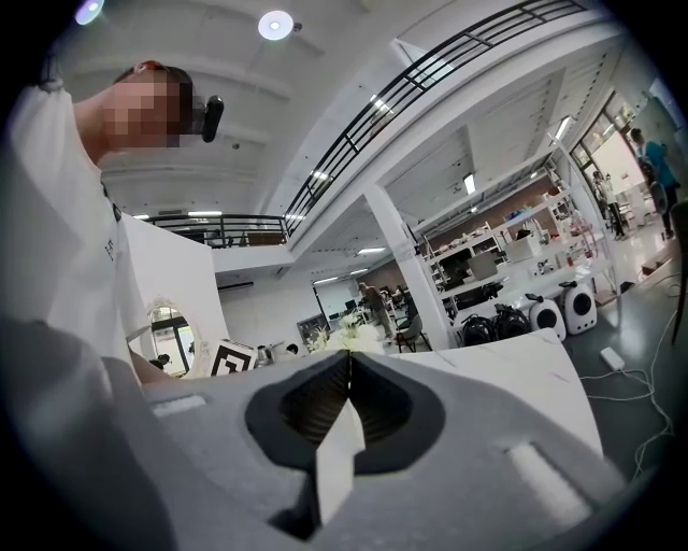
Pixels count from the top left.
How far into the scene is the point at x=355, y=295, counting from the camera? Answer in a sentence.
It's roughly 5.63m from the lens.
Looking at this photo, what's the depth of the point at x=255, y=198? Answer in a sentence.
I'd say 4.90m.
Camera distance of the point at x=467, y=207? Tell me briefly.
Looks like 1.61m.
